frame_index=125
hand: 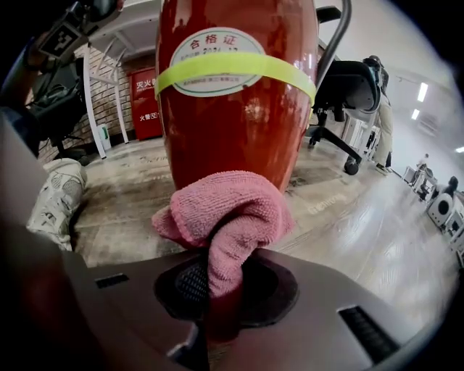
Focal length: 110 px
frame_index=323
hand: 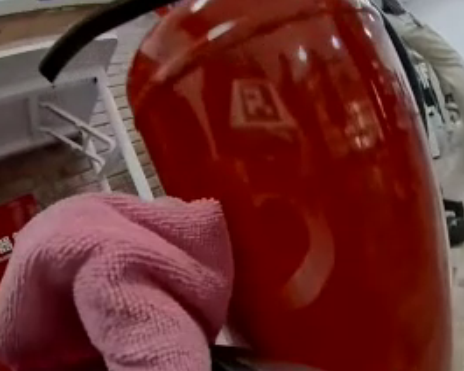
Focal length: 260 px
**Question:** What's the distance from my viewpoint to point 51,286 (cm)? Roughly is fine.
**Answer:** around 6cm

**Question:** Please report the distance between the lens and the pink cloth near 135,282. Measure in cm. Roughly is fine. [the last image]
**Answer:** around 7cm

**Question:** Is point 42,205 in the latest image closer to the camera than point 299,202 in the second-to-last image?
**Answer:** no

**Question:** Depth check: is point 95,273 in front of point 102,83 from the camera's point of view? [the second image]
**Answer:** yes

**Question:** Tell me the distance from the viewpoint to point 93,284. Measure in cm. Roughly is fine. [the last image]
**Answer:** around 6cm

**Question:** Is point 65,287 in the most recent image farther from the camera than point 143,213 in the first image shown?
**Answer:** no

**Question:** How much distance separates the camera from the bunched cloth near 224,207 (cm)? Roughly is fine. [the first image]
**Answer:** around 7cm

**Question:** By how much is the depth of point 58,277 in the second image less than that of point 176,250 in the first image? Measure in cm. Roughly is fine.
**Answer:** 5cm

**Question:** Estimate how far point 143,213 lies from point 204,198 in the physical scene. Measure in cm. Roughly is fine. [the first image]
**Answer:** around 15cm

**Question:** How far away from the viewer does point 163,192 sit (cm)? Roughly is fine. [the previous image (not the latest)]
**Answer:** around 20cm

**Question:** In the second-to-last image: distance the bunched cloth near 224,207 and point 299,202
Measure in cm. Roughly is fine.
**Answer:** around 16cm

